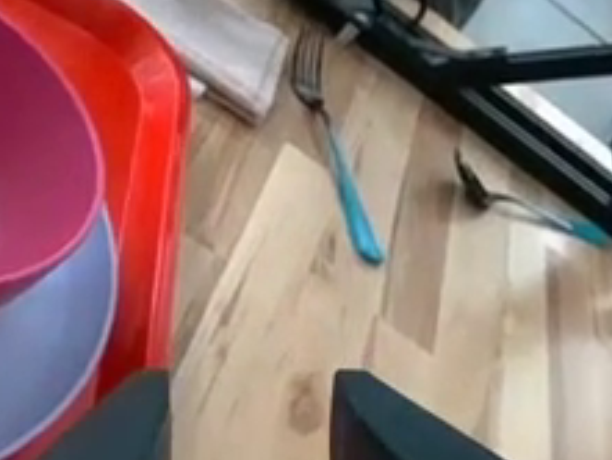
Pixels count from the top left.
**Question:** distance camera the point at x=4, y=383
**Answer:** Approx. 316 mm

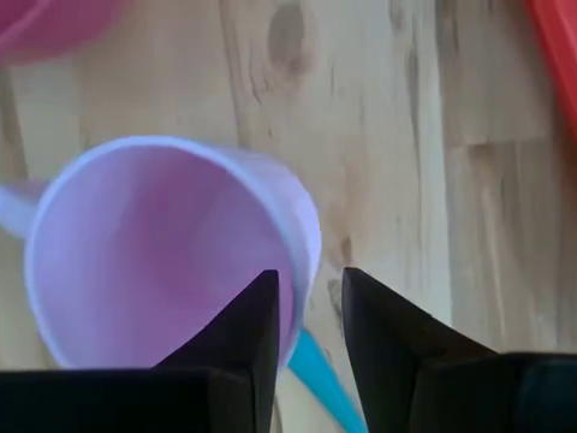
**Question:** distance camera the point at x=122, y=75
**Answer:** Approx. 198 mm

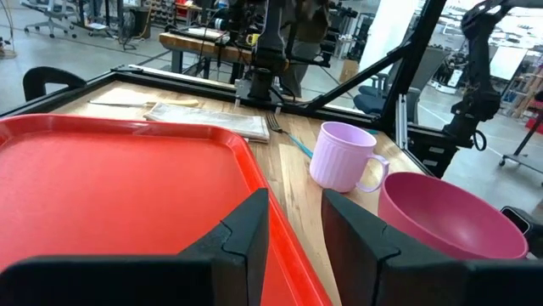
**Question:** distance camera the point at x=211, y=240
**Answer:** Approx. 66 mm

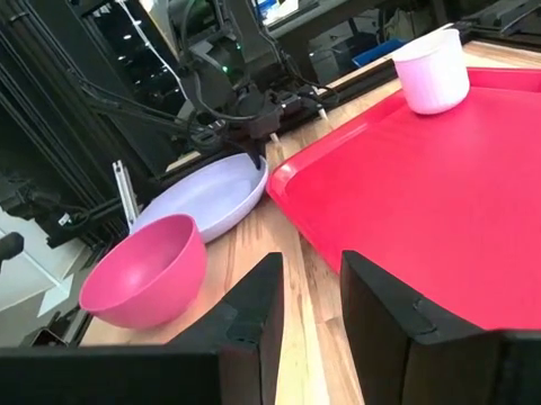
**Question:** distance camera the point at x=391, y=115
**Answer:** Approx. 579 mm

